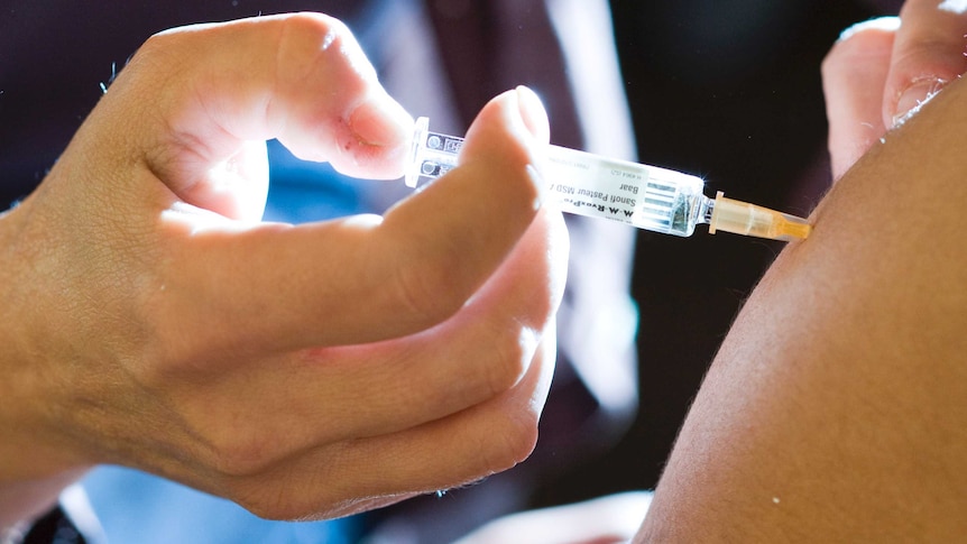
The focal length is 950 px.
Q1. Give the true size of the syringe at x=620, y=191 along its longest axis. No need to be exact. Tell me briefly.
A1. The object referred to as the syringe at x=620, y=191 is roughly 9 centimetres long.

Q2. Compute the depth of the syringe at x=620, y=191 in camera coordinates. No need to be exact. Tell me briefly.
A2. The range from the camera to the syringe at x=620, y=191 is 21 centimetres.

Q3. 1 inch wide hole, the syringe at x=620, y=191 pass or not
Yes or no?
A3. Yes.

